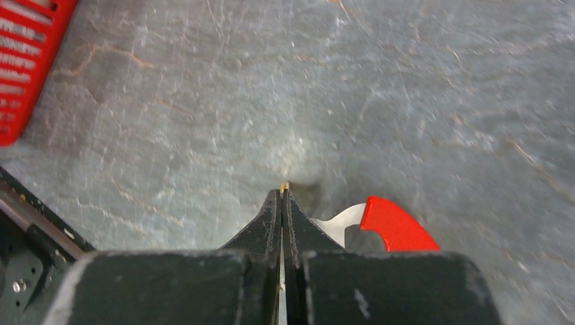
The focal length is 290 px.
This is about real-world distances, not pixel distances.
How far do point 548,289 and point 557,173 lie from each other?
72 mm

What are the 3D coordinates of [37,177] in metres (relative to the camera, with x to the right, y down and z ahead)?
(-0.264, 0.015, 0.307)

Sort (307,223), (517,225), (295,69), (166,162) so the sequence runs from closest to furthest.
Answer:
1. (307,223)
2. (517,225)
3. (295,69)
4. (166,162)

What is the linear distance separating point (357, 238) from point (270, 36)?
173 millimetres

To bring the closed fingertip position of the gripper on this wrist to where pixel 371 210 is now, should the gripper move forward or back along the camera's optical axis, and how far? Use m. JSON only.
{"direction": "forward", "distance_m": 0.054}

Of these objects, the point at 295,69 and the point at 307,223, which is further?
the point at 295,69

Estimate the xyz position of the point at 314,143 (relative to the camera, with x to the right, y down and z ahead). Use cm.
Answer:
(2.1, -1.5, 22.4)

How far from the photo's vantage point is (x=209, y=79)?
0.252 meters

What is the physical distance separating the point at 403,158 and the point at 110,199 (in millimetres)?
264

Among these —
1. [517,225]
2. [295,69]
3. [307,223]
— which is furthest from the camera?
[295,69]

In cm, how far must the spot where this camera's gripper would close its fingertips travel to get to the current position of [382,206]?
8.8

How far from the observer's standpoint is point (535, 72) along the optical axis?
185 mm

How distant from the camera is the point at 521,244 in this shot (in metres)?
0.184

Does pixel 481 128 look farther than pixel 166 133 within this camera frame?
No

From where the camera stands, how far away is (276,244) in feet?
0.280

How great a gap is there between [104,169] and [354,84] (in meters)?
0.244

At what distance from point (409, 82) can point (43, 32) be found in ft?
1.105

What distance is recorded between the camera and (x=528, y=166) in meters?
0.184

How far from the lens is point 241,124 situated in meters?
0.242

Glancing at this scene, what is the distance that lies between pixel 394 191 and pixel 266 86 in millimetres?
127

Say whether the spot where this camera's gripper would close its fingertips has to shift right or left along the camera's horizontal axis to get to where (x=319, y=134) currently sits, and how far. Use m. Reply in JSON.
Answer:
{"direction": "right", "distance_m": 0.027}

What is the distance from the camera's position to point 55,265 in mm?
294

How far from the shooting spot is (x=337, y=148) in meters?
0.219

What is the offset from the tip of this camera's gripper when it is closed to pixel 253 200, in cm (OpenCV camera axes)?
(-2.5, 1.3, 8.7)

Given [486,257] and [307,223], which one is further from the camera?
[486,257]

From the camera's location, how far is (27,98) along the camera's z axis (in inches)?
11.63

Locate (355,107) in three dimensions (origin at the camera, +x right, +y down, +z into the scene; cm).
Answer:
(5.1, -4.1, 21.6)
